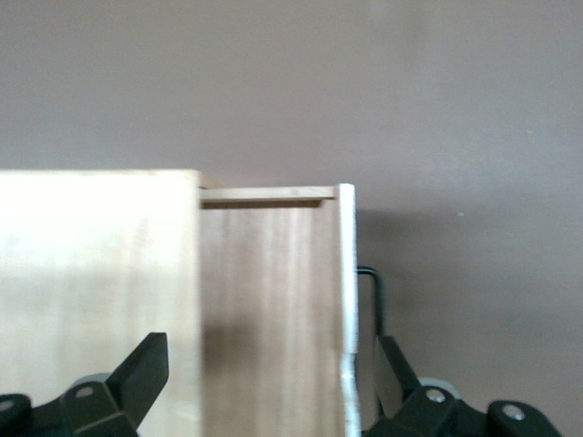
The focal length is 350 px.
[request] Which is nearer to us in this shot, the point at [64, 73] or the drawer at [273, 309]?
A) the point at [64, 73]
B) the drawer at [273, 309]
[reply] B
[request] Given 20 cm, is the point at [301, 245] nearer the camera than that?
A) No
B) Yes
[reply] A
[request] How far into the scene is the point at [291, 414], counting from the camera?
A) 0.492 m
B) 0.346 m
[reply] B
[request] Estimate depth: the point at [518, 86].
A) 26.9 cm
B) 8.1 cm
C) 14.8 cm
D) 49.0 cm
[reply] D
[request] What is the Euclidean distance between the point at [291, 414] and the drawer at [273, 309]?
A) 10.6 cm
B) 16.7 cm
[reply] A
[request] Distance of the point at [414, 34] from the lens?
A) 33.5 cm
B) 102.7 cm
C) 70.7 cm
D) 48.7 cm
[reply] D
